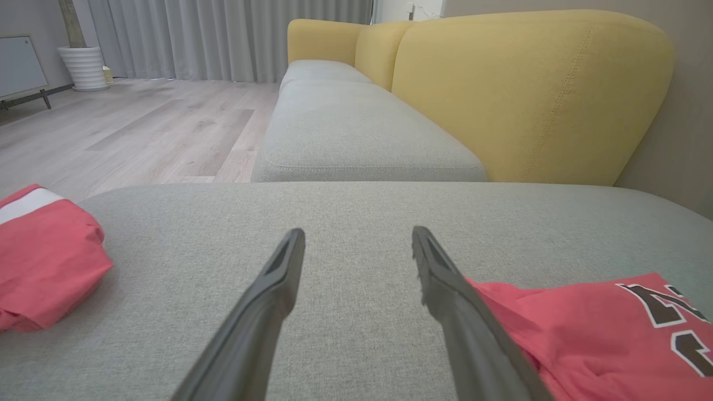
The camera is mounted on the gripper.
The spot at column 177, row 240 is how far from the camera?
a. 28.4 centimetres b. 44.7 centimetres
a.
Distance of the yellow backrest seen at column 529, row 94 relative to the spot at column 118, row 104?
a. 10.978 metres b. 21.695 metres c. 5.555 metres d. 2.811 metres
d.
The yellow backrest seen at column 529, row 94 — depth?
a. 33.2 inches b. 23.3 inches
b.
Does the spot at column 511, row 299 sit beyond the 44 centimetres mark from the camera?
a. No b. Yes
a.
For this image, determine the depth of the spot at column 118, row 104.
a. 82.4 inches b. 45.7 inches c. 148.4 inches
a.
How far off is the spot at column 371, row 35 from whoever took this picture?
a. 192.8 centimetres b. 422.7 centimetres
a.
